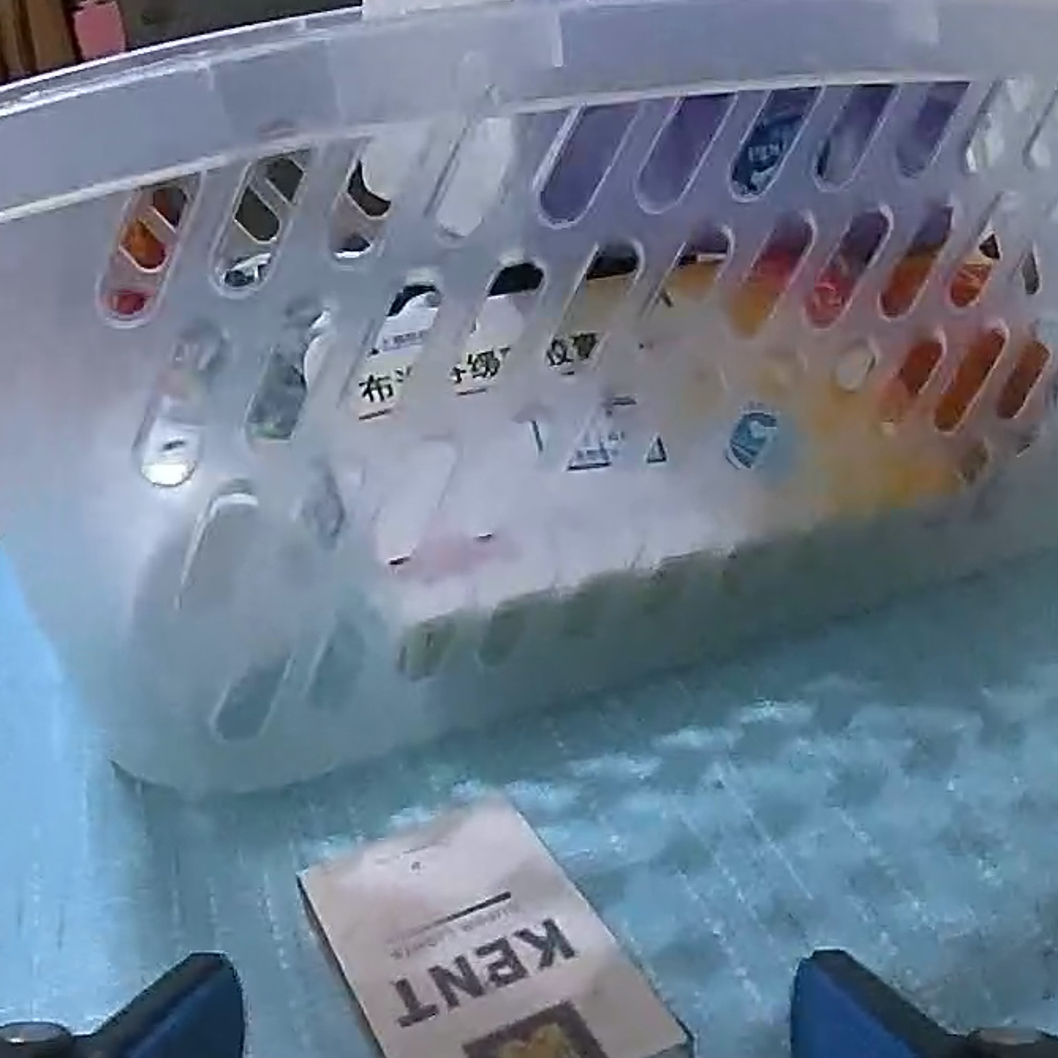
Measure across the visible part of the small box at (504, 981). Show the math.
True span ≈ 3.5 cm
Opposite edges: (375, 1043), (609, 932)
Span in pixels = √((609 − 375)² + (1043 − 932)²) = 259 px
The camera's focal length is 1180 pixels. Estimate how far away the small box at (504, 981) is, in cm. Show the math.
Depth = focal length × true span ÷ span in pixels = 1180 × 3.5 ÷ 259 = 15.9 cm
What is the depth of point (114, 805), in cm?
22.1
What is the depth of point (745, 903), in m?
0.182
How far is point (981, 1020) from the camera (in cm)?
15.7
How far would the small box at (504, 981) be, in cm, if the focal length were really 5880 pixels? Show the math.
Depth = focal length × true span ÷ span in pixels = 5880 × 3.5 ÷ 259 = 79.5 cm
